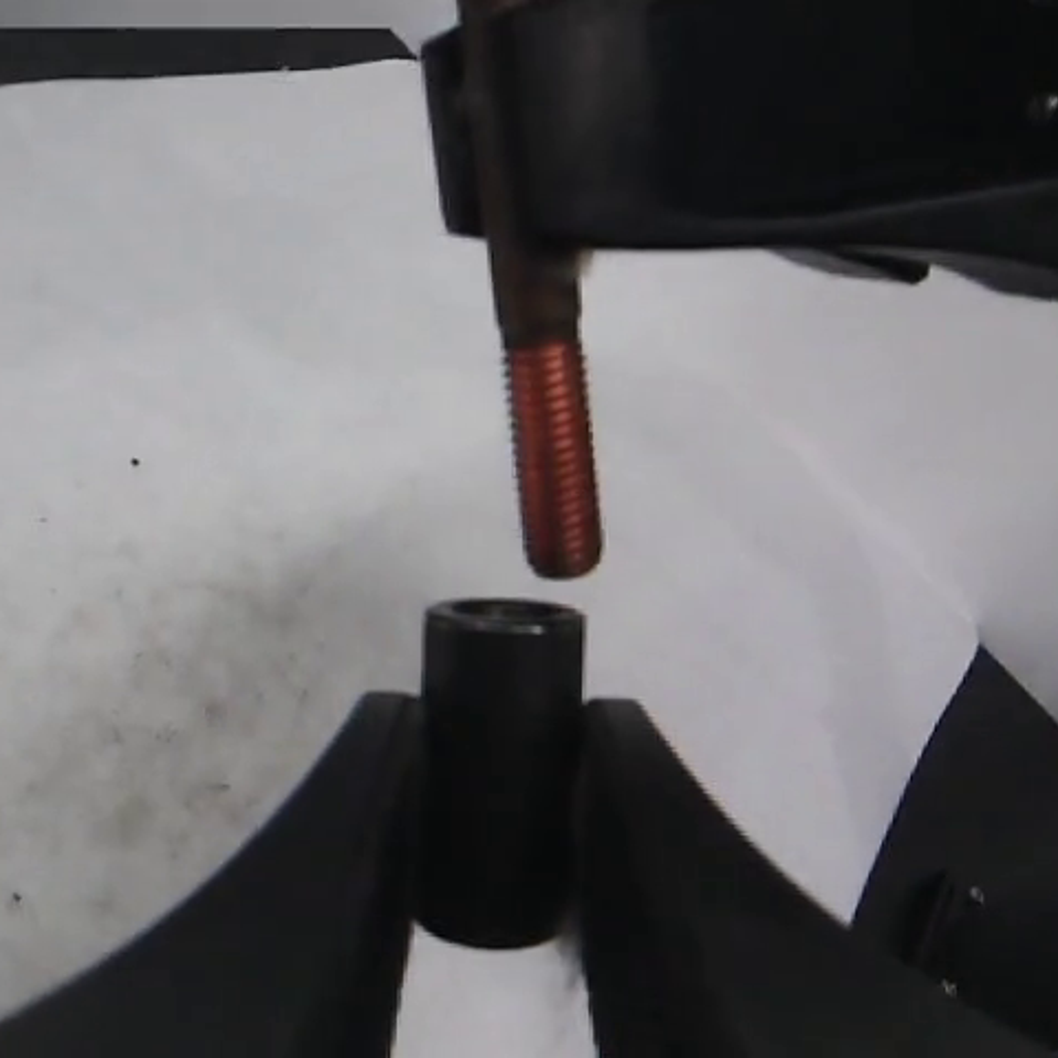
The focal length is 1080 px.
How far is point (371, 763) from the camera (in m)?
0.097
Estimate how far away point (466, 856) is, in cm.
11.1
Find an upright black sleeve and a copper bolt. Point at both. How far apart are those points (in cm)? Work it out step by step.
Upright black sleeve: pixel (501, 763), depth ≈ 11.0 cm
Copper bolt: pixel (549, 466), depth ≈ 11.7 cm
Difference across the image ≈ 3.1 cm
Depth difference = 11.7 − 11.0 = 0.7 cm
Total distance = √(difference across the image² + depth difference²) = √(3.1² + 0.7²) = 3.2 cm
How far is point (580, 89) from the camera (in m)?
0.103
